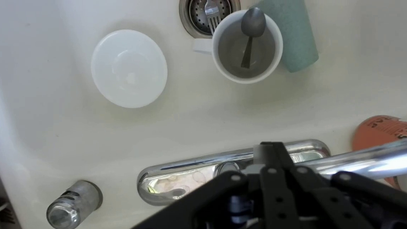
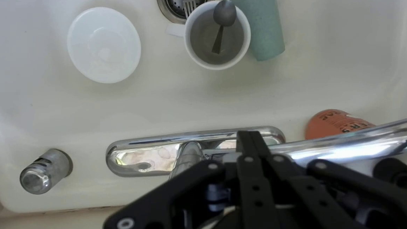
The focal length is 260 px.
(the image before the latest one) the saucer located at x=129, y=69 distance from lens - 49 centimetres.
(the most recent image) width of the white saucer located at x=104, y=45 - 14 centimetres.
